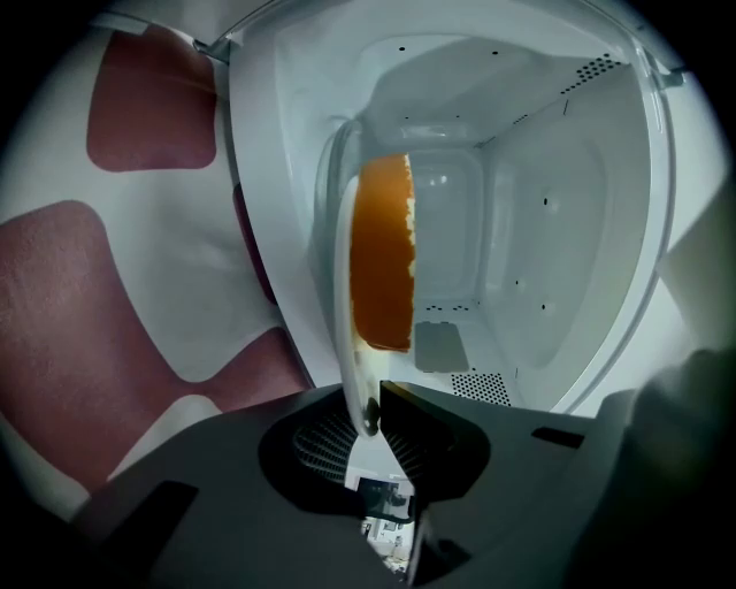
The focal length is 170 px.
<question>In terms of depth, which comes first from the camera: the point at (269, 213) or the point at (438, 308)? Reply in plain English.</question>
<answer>The point at (269, 213) is nearer the lens.</answer>
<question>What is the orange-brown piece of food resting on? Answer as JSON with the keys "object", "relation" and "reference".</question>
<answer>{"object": "orange-brown piece of food", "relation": "on", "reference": "white plate"}</answer>
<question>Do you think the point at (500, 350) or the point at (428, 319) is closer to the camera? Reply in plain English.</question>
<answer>The point at (500, 350) is nearer.</answer>
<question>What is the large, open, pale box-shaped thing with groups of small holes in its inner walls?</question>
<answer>It is a microwave oven with its door open.</answer>
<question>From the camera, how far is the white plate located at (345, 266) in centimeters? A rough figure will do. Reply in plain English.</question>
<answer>Roughly 7 cm.</answer>
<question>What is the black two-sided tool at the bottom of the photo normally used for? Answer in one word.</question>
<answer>Gripping</answer>
